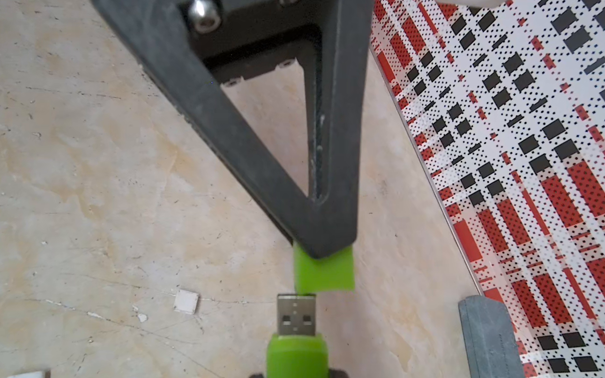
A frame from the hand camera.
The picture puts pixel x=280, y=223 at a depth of 87mm.
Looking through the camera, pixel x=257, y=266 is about 310mm away.
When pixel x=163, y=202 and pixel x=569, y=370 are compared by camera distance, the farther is pixel x=569, y=370.
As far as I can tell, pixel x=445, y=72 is 583mm from the camera.
